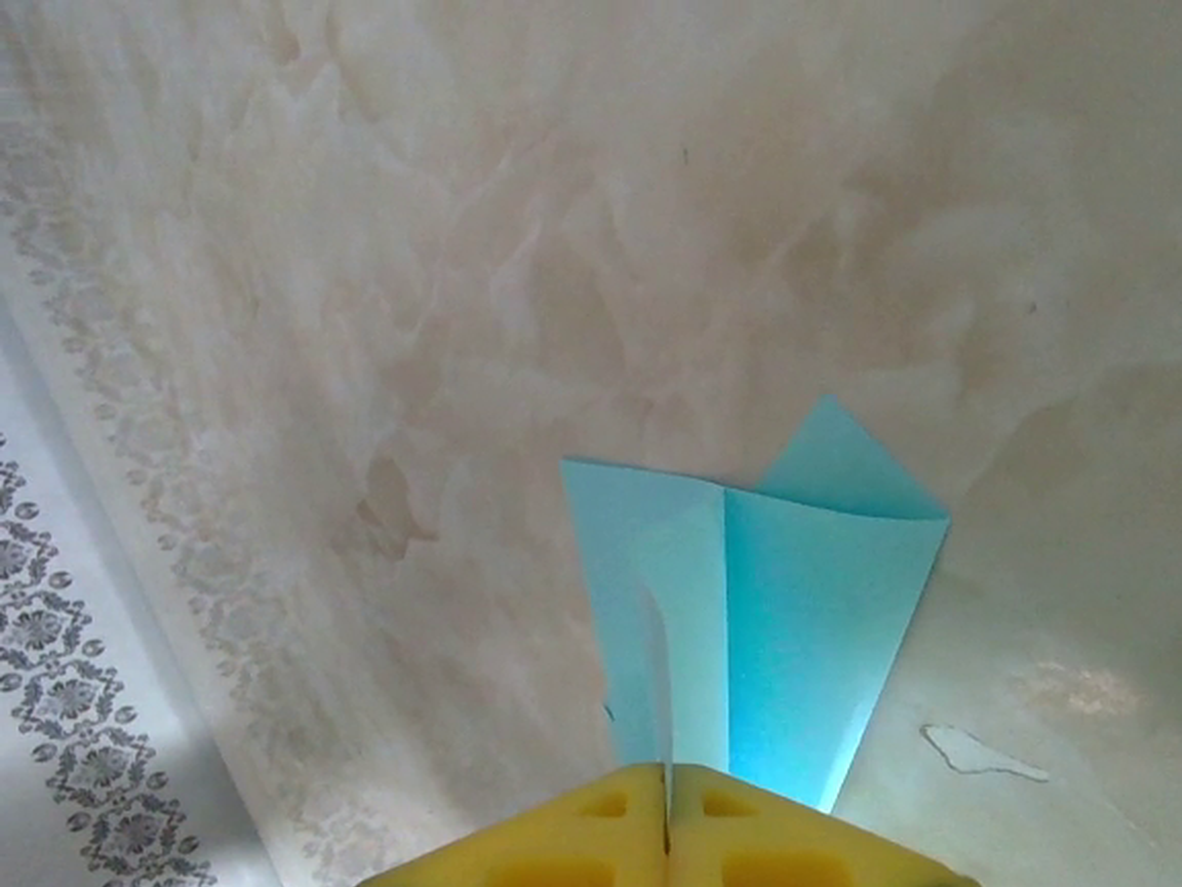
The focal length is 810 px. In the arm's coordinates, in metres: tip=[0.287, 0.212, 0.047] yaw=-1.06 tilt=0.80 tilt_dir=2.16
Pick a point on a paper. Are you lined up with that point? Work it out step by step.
Paper: pixel (754, 606)
Where the gripper would land if lowered vertically: (844, 661)
Offset right in the picture ≈ -0.016 m
Offset up in the picture ≈ 0.002 m
Picture right, in the arm's axes = (cos(yaw), sin(yaw)) = (cos(-1.06), sin(-1.06)) = (0.489, -0.872)
Picture up, in the arm's axes = (-sin(yaw), cos(yaw)) = (0.872, 0.489)
Move = offset right × picture right + offset up × picture up = -0.016 × (0.489, -0.872) + 0.002 × (0.872, 0.489) = (-0.006, 0.015) m
New position = tip + move = (0.287, 0.212) + (-0.006, 0.015) = (0.281, 0.227) m
Length of the move = √((-0.006)² + 0.015²) = 0.016 m
Lined up (within 0.02 m)? 0.016 < 0.02, so yes
